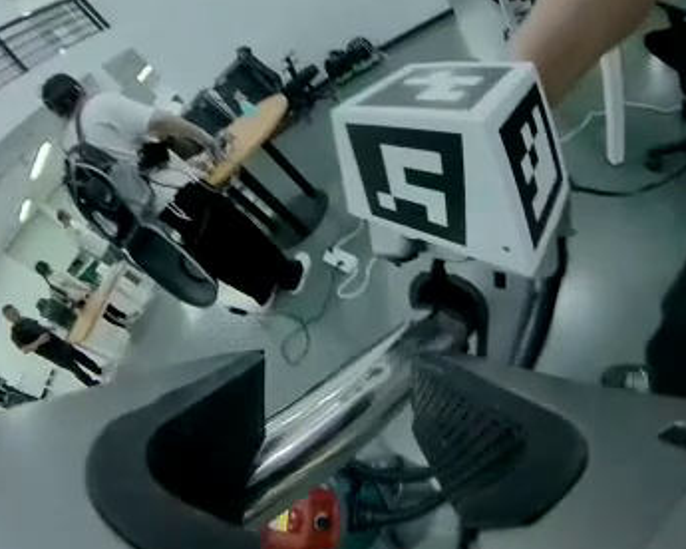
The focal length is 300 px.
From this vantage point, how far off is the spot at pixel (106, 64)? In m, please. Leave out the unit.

2.850

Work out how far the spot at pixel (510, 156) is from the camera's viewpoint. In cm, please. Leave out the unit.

8.4

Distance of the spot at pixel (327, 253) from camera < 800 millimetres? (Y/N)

N.

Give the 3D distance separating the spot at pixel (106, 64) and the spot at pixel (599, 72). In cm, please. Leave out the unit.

543.2

